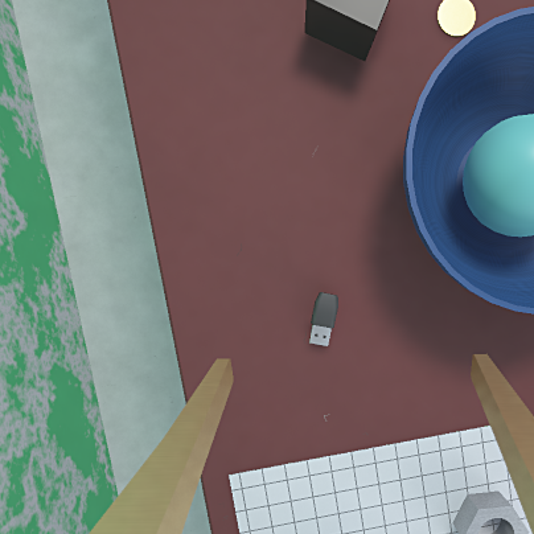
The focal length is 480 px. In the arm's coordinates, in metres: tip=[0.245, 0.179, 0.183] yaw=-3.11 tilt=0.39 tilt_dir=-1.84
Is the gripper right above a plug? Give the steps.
Plug: at (323, 317)
Spot straight below the gripper: (319, 311)
Offset right in the picture ≈ 0.002 m
Offset up in the picture ≈ -0.004 m
Picture right, in the arm's axes = (cos(yaw), sin(yaw)) = (cos(-3.11), sin(-3.11)) = (-1.000, -0.032)
Picture up, in the arm's axes = (-sin(yaw), cos(yaw)) = (0.032, -1.000)
Move = offset right · picture right + offset up · picture up = 0.002 · (-1.000, -0.032) + (-0.004) · (0.032, -1.000) = (-0.002, 0.004) m
New position = tip + move = (0.245, 0.179) + (-0.002, 0.004) = (0.243, 0.183) m
Length of the move = √((-0.002)² + 0.004²) = 0.004 m
Lined up (within 0.02 m)? 0.004 < 0.02, so yes
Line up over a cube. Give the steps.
Cube: at (346, 17)
Spot straight below the gripper: (319, 311)
Offset right in the picture ≈ 0.017 m
Offset up in the picture ≈ 0.161 m
Picture right, in the arm's axes = (cos(yaw), sin(yaw)) = (cos(-3.11), sin(-3.11)) = (-1.000, -0.032)
Picture up, in the arm's axes = (-sin(yaw), cos(yaw)) = (0.032, -1.000)
Move = offset right · picture right + offset up · picture up = 0.017 · (-1.000, -0.032) + 0.161 · (0.032, -1.000) = (-0.012, -0.162) m
New position = tip + move = (0.245, 0.179) + (-0.012, -0.162) = (0.233, 0.017) m
Length of the move = √((-0.012)² + (-0.162)²) = 0.162 m
Lined up before moving (within 0.02 m)? 0.162 ≥ 0.02, so no
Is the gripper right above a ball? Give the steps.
Ball: at (526, 175)
Spot straight below the gripper: (319, 311)
Offset right in the picture ≈ 0.102 m
Offset up in the picture ≈ 0.072 m
Picture right, in the arm's axes = (cos(yaw), sin(yaw)) = (cos(-3.11), sin(-3.11)) = (-1.000, -0.032)
Picture up, in the arm's axes = (-sin(yaw), cos(yaw)) = (0.032, -1.000)
Move = offset right · picture right + offset up · picture up = 0.102 · (-1.000, -0.032) + 0.072 · (0.032, -1.000) = (-0.100, -0.075) m
New position = tip + move = (0.245, 0.179) + (-0.100, -0.075) = (0.145, 0.104) m
Length of the move = √((-0.100)² + (-0.075)²) = 0.125 m
Lined up (within 0.02 m)? 0.125 ≥ 0.02, so no
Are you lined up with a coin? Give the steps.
Coin: at (456, 16)
Spot straight below the gripper: (319, 311)
Offset right in the picture ≈ 0.091 m
Offset up in the picture ≈ 0.180 m
Picture right, in the arm's axes = (cos(yaw), sin(yaw)) = (cos(-3.11), sin(-3.11)) = (-1.000, -0.032)
Picture up, in the arm's axes = (-sin(yaw), cos(yaw)) = (0.032, -1.000)
Move = offset right · picture right + offset up · picture up = 0.091 · (-1.000, -0.032) + 0.180 · (0.032, -1.000) = (-0.085, -0.183) m
New position = tip + move = (0.245, 0.179) + (-0.085, -0.183) = (0.160, -0.004) m
Length of the move = √((-0.085)² + (-0.183)²) = 0.202 m
Lined up (within 0.02 m)? 0.202 ≥ 0.02, so no
